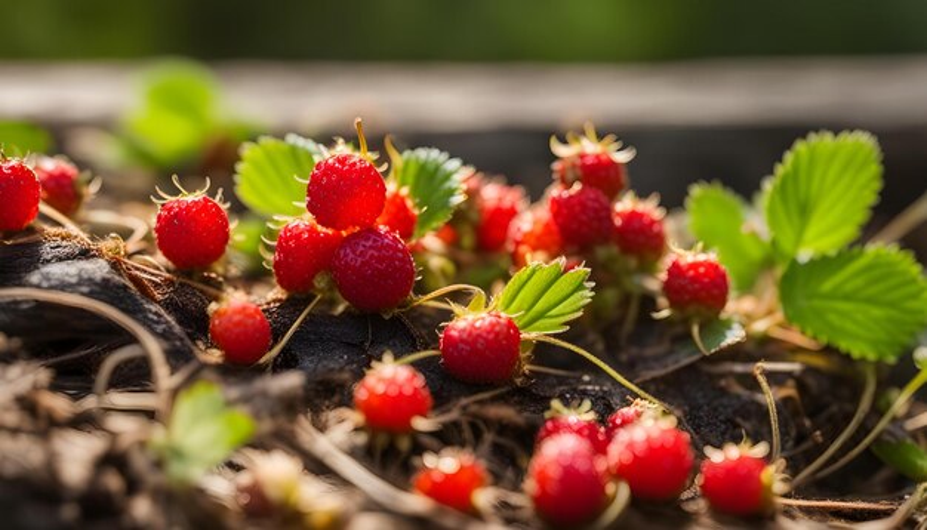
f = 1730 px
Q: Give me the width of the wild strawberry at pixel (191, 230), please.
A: Roughly 0.011 m
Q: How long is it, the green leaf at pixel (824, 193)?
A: Roughly 0.027 m
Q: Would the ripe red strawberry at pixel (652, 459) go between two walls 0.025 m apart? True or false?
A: True
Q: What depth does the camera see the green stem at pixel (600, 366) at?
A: Roughly 0.270 m
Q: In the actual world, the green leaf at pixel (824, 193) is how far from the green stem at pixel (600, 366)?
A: Roughly 0.061 m
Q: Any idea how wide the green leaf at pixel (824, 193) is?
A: Roughly 0.018 m
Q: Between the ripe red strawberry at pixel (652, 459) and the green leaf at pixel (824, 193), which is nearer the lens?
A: The ripe red strawberry
